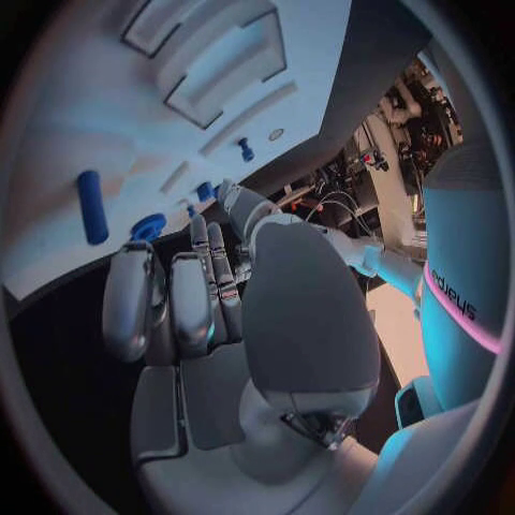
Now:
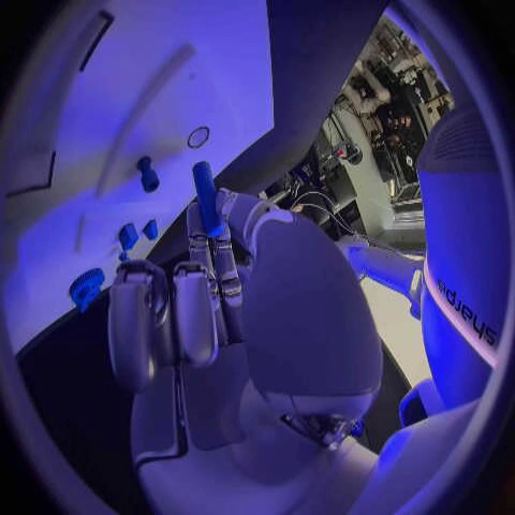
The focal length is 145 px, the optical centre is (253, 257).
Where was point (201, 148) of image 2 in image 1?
[275, 141]
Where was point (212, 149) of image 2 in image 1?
[280, 142]
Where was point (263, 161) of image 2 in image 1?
[302, 157]
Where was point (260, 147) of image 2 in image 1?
[304, 146]
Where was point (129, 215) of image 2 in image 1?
[213, 175]
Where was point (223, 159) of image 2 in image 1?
[280, 151]
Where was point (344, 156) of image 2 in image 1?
[371, 162]
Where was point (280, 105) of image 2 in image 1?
[326, 120]
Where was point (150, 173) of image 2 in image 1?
[249, 150]
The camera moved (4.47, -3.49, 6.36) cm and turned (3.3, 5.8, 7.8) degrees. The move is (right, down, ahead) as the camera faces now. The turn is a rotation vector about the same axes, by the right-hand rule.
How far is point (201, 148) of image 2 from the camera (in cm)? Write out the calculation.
Same point in image 1: (275, 141)
Lens distortion: too large to triangulate
Depth ≈ 12.5 cm
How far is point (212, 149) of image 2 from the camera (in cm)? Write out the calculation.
Same point in image 1: (280, 142)
Lens distortion: too large to triangulate
Depth ≈ 14.2 cm
